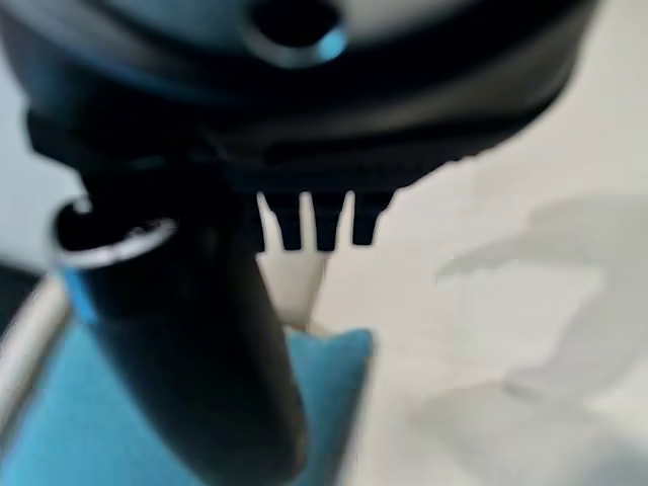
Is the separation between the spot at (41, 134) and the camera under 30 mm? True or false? false
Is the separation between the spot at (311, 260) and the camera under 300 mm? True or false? false
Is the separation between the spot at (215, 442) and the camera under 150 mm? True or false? true
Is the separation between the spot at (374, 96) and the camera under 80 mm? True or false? true
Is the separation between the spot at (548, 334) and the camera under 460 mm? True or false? true
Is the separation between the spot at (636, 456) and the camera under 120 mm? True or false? false
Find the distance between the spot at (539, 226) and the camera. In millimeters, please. 256 mm
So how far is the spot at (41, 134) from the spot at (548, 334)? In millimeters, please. 284 mm
